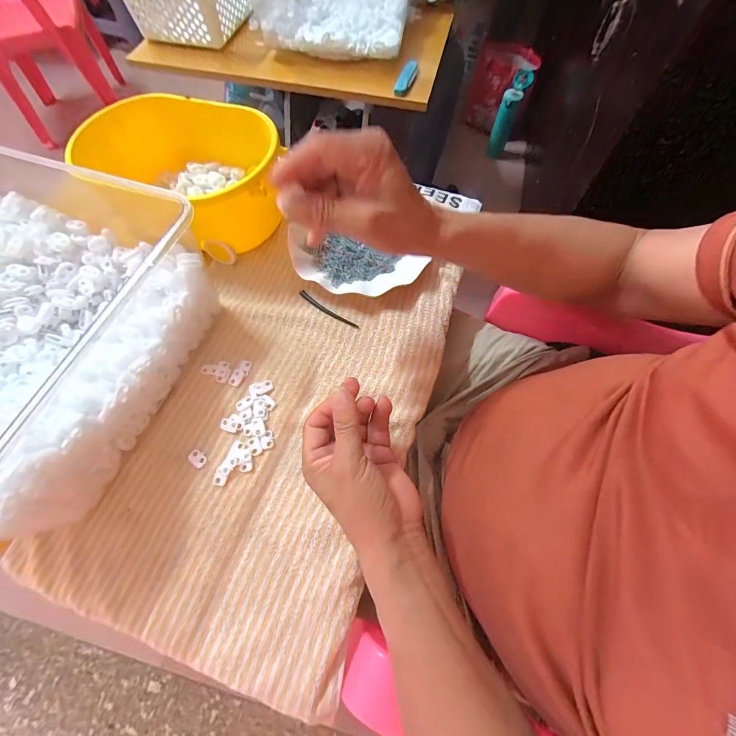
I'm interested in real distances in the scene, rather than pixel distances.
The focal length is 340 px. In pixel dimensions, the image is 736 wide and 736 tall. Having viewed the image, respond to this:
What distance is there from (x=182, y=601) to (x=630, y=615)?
32.8 centimetres

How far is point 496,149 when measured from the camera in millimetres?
1358

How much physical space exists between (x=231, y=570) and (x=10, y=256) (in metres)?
0.378

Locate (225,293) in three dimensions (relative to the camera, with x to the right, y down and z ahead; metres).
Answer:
(-0.176, -0.091, 0.416)

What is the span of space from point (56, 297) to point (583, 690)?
21.14 inches

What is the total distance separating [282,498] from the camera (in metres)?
0.323

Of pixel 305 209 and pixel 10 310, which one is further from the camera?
pixel 10 310

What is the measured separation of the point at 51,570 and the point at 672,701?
44.6 centimetres

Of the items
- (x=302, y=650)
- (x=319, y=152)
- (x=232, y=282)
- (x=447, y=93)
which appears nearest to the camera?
(x=319, y=152)

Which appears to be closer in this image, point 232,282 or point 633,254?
point 633,254

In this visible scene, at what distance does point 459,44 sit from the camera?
1275 mm

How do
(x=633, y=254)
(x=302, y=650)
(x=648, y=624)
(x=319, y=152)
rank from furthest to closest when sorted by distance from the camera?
(x=633, y=254) → (x=302, y=650) → (x=319, y=152) → (x=648, y=624)

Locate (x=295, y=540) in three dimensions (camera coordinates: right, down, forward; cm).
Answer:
(-6.7, 15.7, 30.7)

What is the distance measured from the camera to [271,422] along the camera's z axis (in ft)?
1.153

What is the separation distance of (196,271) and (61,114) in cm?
197.0

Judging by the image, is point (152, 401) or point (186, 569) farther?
point (152, 401)

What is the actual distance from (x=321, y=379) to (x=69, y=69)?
6.760ft

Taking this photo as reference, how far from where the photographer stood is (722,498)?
0.179 meters

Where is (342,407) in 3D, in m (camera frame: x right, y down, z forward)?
(-0.020, 0.030, 0.263)

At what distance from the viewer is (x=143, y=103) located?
0.410 metres

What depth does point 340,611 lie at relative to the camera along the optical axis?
0.932 ft

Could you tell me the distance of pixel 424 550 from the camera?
10.28 inches

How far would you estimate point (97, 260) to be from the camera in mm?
355
